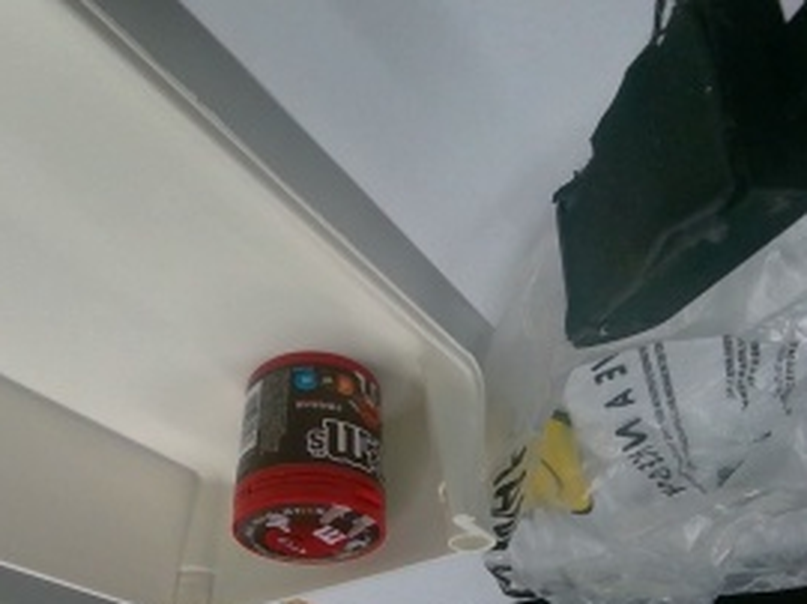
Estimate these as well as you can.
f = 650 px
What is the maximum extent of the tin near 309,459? 89 millimeters
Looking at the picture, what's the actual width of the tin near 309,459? 58 millimeters
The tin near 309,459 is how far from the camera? 257 millimeters
